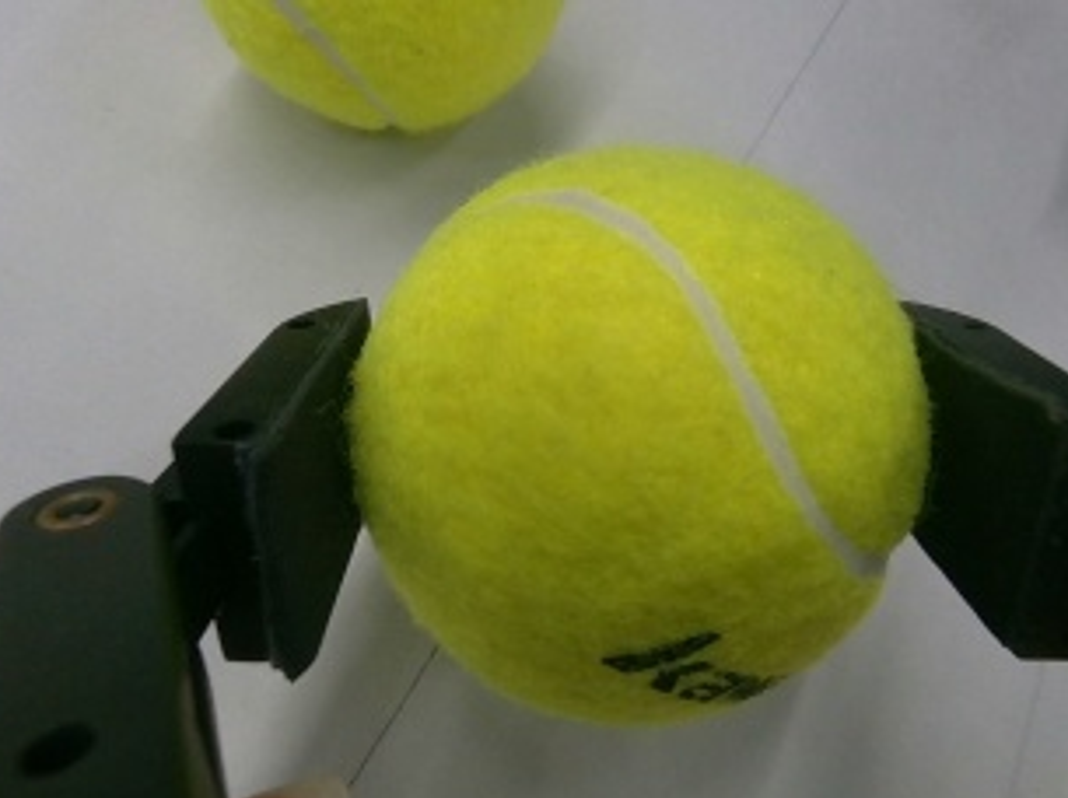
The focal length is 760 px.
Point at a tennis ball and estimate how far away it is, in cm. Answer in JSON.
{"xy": [635, 414], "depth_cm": 7.1}
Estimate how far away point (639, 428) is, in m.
0.071
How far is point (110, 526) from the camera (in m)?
0.069
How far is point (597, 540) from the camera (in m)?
0.072
